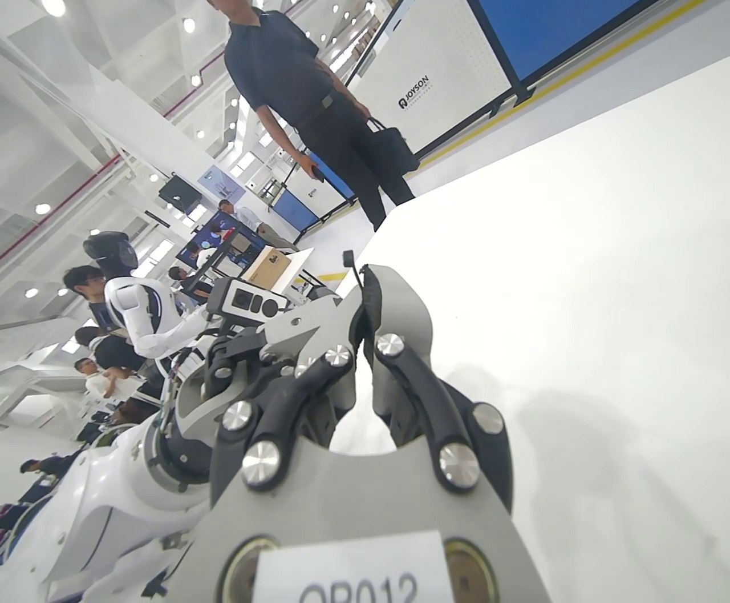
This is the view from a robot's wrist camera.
[request] the depth at pixel column 99, row 227 in m?
[reply] 4.37
[request] Which has the larger distance to the camera, pixel column 335, row 221 or pixel column 280, row 280?
[reply] pixel column 335, row 221
[request] Which is nearest the camera out of pixel column 293, row 256 and pixel column 396, row 64?
[reply] pixel column 293, row 256
[request] Camera-to-pixel column 628, row 136 range in m?
[reply] 0.27
